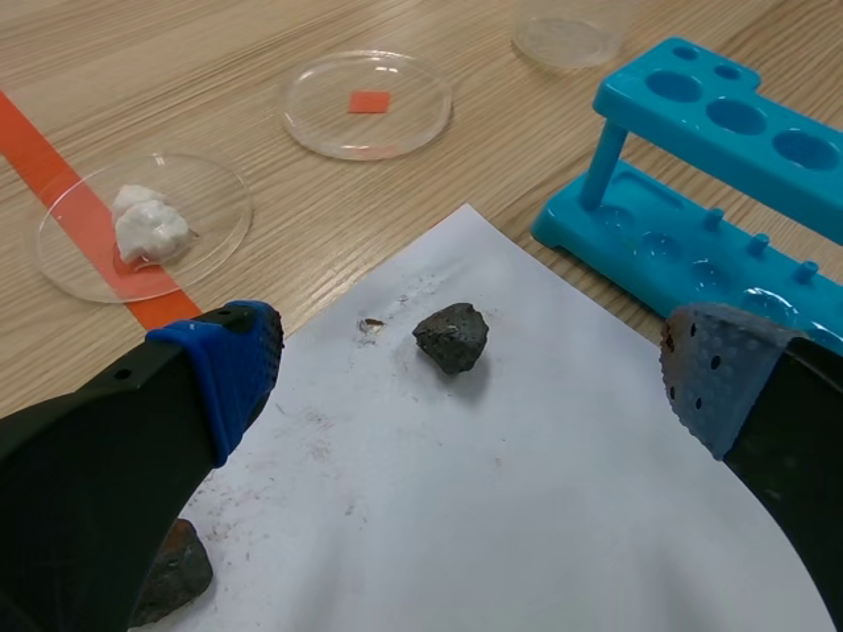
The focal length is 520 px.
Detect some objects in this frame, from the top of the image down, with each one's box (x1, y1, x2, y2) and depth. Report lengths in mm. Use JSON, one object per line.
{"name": "clear plastic cup", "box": [514, 0, 638, 68], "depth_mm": 314}
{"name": "blue test tube rack", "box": [532, 38, 843, 353], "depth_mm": 169}
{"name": "clear petri dish", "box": [281, 50, 452, 161], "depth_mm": 278}
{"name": "orange tape strip", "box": [0, 91, 200, 329], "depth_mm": 229}
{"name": "clear petri dish", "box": [26, 153, 252, 303], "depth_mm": 221}
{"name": "white cotton ball", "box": [111, 184, 166, 221], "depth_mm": 219}
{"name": "white cotton ball", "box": [115, 200, 191, 263], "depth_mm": 209}
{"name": "white paper sheet", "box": [148, 207, 834, 632], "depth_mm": 168}
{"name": "dark grey rock", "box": [412, 303, 489, 375], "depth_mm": 176}
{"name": "dark grey rock", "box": [130, 519, 213, 627], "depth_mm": 139}

